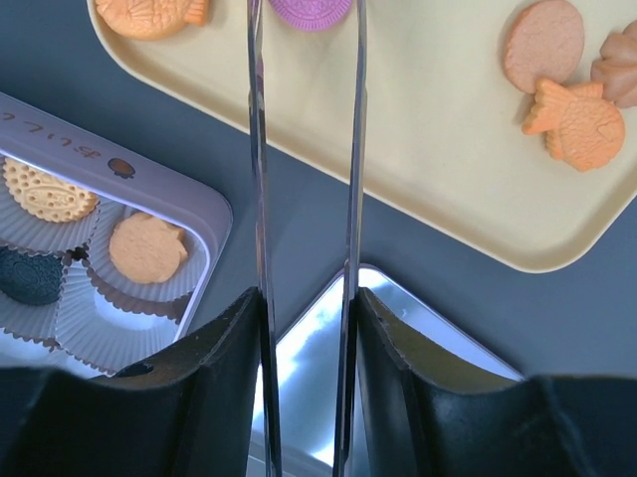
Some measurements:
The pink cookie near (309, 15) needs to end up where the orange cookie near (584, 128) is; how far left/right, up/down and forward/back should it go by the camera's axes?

right by 5.7 inches, then down by 2.0 inches, then forward by 0.6 inches

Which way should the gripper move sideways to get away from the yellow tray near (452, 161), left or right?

left

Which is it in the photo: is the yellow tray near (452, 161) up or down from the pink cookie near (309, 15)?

down

